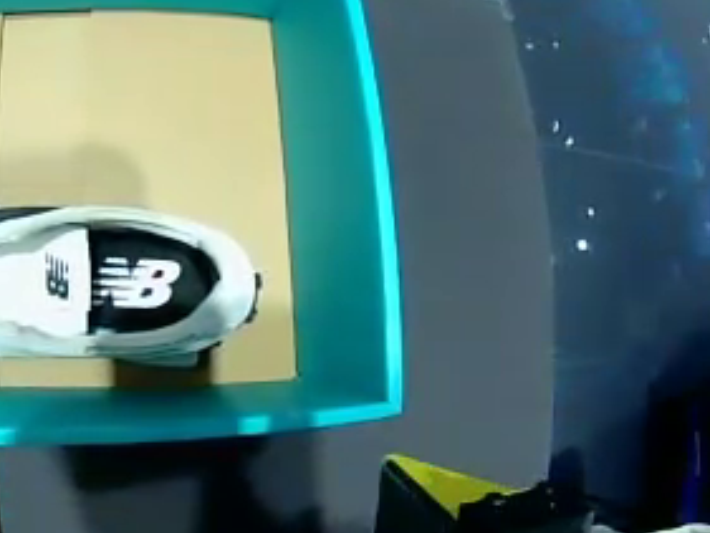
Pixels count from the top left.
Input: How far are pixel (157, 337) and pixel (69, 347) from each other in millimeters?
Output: 45 mm
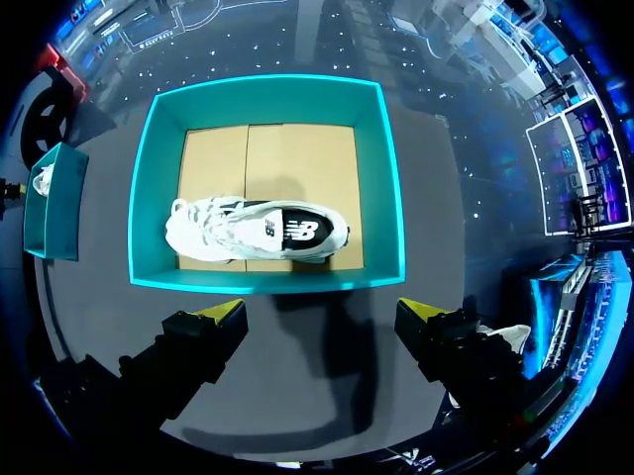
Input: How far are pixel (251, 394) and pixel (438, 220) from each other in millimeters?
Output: 562 mm
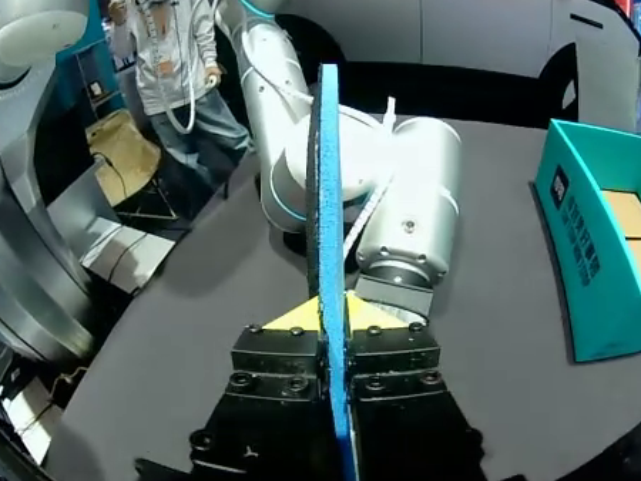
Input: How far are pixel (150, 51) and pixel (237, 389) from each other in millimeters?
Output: 1533 mm
